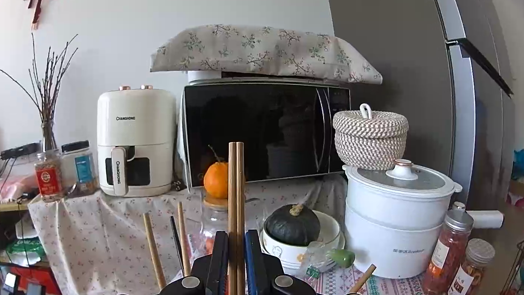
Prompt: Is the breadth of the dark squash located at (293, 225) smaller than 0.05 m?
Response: No.

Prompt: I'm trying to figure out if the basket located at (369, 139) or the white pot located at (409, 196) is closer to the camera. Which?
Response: The white pot.

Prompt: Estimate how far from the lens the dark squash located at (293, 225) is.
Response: ~0.389 m.

